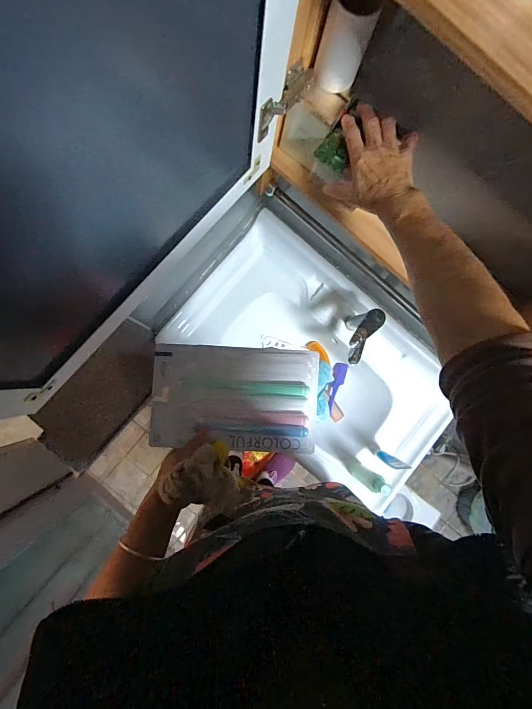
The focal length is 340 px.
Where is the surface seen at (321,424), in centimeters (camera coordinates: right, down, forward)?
(17.2, 21.7, 104.8)

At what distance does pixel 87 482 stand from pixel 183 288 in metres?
1.08

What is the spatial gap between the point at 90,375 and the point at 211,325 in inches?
32.73

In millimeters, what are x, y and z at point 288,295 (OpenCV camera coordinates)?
(67, -174, 998)

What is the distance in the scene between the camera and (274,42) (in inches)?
12.63

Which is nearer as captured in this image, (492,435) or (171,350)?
(492,435)

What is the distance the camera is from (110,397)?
61.17 inches

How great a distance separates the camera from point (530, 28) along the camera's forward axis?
255 mm

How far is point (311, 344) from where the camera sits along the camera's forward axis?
1094 mm

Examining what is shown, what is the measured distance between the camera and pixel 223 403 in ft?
1.62

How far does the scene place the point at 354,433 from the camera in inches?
40.00

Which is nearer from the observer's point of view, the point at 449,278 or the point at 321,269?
the point at 449,278

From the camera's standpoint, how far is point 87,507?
4.280 ft

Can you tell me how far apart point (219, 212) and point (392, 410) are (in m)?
0.72

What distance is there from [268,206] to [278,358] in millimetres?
561

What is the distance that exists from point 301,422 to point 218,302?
0.57 m

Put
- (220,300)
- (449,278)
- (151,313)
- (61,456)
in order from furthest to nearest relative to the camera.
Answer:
(61,456) → (220,300) → (151,313) → (449,278)

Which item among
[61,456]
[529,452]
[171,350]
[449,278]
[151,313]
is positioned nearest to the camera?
[529,452]

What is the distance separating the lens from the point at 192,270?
2.953 feet

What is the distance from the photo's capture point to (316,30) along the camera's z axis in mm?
384

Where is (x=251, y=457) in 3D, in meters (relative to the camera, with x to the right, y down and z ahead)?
(-0.053, 0.375, 1.234)

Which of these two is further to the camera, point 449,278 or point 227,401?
point 227,401

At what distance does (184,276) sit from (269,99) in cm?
55.4
